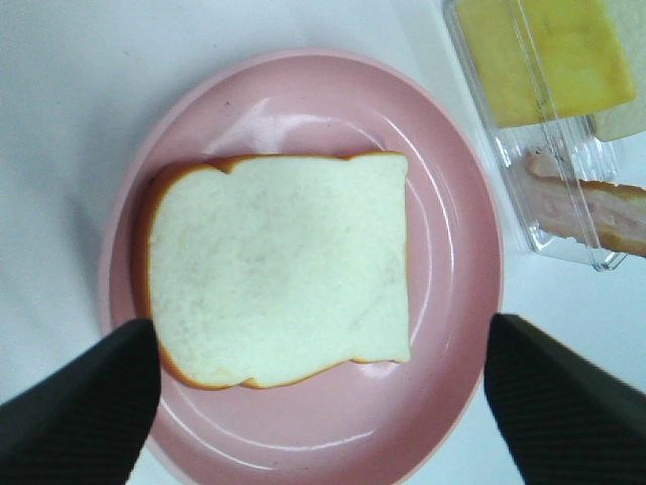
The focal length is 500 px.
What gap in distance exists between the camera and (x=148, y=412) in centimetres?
11.2

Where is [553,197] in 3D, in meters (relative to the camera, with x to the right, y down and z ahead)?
(0.142, -0.014, 0.306)

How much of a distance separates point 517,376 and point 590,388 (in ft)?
0.071

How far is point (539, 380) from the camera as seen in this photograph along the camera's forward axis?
96 millimetres

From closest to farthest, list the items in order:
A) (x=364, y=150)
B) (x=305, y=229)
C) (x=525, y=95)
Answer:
(x=305, y=229) → (x=364, y=150) → (x=525, y=95)

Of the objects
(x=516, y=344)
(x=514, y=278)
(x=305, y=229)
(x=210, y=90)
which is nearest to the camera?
(x=516, y=344)

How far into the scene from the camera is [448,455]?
0.306 meters

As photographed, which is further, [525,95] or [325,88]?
[525,95]

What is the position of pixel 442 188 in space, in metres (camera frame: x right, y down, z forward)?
(0.068, -0.018, 0.279)

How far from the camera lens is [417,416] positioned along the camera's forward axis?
10.67 inches

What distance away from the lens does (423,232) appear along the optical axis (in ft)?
0.925

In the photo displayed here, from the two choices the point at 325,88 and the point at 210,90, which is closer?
the point at 210,90

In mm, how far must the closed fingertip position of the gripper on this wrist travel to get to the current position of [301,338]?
103

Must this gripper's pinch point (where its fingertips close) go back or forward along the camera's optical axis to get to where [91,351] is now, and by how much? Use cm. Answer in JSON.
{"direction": "back", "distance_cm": 2.1}

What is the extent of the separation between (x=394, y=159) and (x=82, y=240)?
0.482 ft

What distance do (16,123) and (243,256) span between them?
98 millimetres

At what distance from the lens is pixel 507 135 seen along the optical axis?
1.028 feet

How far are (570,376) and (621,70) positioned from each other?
0.211m

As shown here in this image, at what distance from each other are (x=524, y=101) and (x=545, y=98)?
15 millimetres

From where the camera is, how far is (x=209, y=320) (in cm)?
19.9

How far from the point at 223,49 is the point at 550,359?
0.629 ft

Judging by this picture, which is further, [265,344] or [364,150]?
[364,150]

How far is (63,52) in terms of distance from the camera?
0.195 metres

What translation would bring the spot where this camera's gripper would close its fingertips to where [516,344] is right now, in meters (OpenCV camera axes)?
(0.041, -0.006, -0.016)

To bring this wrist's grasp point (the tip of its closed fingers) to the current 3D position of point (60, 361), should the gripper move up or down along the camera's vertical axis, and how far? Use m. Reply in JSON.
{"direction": "down", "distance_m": 0.024}

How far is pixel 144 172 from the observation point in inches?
7.31

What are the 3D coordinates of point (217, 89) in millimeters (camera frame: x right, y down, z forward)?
(-41, -52, 198)
